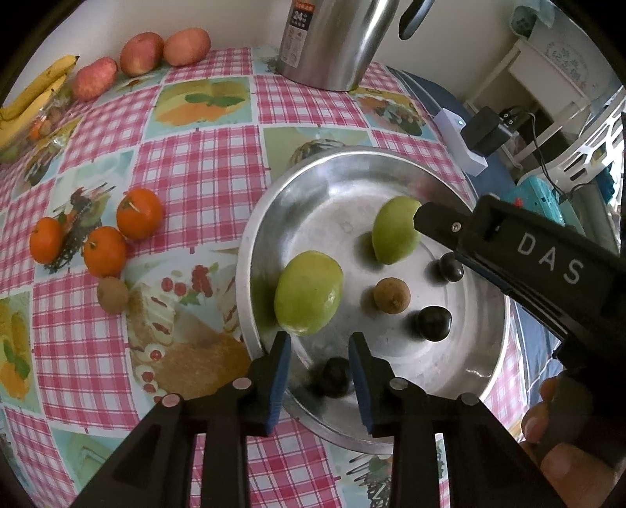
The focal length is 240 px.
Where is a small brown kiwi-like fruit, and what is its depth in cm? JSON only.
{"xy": [392, 295], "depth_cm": 15.7}
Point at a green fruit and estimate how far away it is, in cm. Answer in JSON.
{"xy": [307, 297], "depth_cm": 13.0}
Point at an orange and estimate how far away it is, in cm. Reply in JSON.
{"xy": [140, 210], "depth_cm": 12.2}
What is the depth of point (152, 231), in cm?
13.7
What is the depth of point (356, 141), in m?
0.22
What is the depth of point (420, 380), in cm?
16.7
